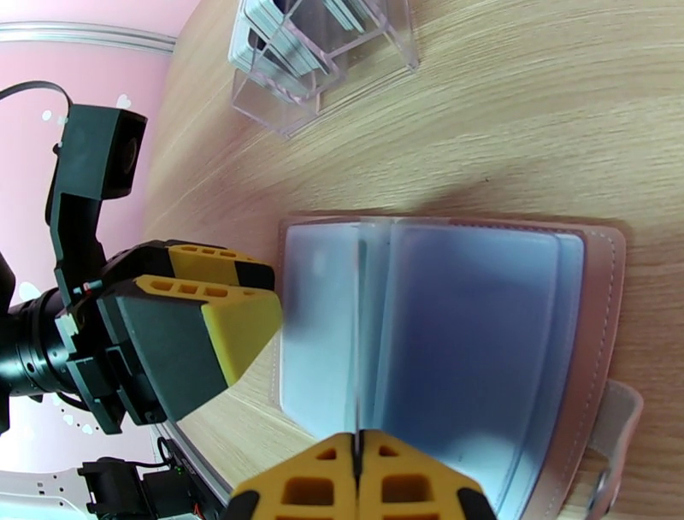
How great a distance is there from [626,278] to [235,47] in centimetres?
16.9

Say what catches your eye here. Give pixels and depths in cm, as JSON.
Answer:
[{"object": "open tan-pink card holder", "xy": [598, 283], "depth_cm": 8.2}]

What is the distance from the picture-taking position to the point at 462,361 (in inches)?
4.17

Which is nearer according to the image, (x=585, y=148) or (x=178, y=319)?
(x=585, y=148)

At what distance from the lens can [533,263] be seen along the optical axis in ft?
0.301

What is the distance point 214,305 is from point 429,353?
7.5 cm

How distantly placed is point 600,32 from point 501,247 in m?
0.083

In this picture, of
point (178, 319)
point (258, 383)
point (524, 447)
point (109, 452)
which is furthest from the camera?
point (109, 452)

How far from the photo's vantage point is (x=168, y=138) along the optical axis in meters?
0.442

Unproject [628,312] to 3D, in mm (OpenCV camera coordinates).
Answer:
(74, 12, 74)

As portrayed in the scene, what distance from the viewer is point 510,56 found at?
9.8 cm

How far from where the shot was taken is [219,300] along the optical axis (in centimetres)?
12.6

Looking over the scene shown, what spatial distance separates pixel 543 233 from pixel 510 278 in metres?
0.016

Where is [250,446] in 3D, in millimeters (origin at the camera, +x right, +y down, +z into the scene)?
(-74, 127, 226)

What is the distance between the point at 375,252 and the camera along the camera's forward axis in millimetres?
133

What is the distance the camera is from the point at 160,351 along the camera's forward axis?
0.383 feet

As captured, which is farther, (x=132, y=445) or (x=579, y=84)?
(x=132, y=445)

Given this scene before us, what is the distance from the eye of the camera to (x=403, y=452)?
7.6cm
